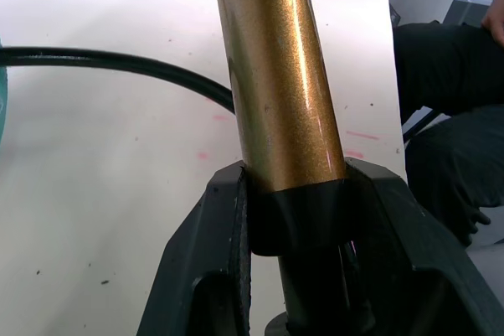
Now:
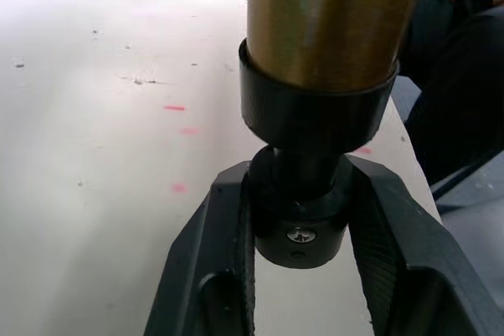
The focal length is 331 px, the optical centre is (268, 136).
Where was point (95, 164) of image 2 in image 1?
[144, 126]
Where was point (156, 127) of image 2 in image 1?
[192, 110]
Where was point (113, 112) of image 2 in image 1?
[164, 95]
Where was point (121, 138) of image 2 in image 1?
[165, 113]
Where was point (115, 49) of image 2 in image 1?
[176, 52]
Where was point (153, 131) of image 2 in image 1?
[189, 112]
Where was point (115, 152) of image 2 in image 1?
[158, 121]
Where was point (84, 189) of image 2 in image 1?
[132, 141]
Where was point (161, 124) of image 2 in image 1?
[196, 108]
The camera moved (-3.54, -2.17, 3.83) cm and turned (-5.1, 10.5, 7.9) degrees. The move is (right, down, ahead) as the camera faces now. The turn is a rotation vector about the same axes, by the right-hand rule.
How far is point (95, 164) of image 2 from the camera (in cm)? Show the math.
Same point in image 1: (144, 126)
Lens distortion: small
Corrected for the turn = (144, 126) rotated by (5.1, -10.5, -7.9) degrees = (66, 117)
Disparity in y = 117 - 164 = -47 px
Pixels from centre = 117 - 136 = -19 px
Depth = (focal length × move down - pixels from centre × move ahead) / disparity = (331 × (-2.17) - (-19) × 3.83) / (-47) = (-718.27 - (-72.77)) / (-47) = -645.5 / (-47) = 13.7 cm
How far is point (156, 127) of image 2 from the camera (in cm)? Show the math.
Same point in image 1: (192, 110)
Lens distortion: small
Corrected for the turn = (192, 110) rotated by (5.1, -10.5, -7.9) degrees = (118, 93)
Disparity in x = 118 - 156 = -38 px
Pixels from centre = 118 - 268 = -150 px
Depth = (focal length × move right - pixels from centre × move ahead) / disparity = (331 × (-3.54) - (-150) × 3.83) / (-38) = (-1171.74 - (-574.5)) / (-38) = -597.24 / (-38) = 15.7 cm
